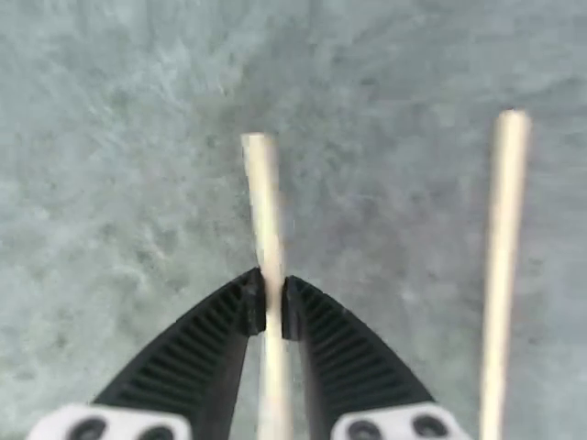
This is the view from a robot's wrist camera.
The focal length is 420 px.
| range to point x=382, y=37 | 4.6 inches. |
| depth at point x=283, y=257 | 5.4 inches. |
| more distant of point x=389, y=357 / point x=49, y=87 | Point x=49, y=87. |
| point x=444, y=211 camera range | 5.1 inches. |
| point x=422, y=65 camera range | 4.6 inches. |
